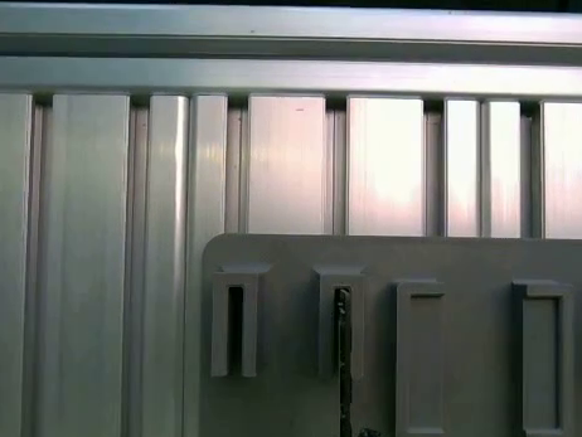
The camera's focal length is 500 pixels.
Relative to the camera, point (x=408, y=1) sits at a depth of 1014 millimeters.
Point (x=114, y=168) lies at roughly 202 millimeters from the camera.
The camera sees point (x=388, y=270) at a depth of 189 millimeters.
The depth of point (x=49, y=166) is 204 millimeters.
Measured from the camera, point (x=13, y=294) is 198 millimeters away.
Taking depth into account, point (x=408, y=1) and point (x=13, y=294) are 1000 millimeters apart.
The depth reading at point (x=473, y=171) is 200 millimeters.
